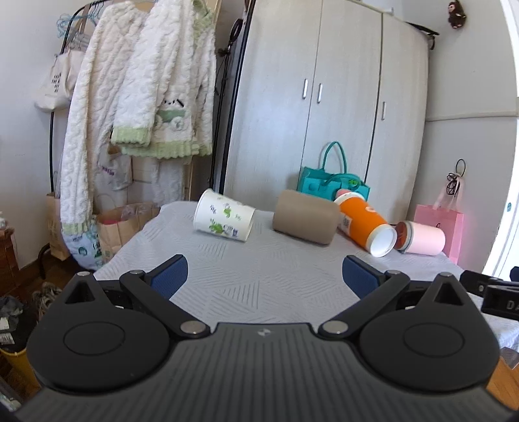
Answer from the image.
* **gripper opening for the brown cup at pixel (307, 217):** 7.2 cm
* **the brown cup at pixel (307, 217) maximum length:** 10.4 cm
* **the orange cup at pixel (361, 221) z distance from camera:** 40.3 cm
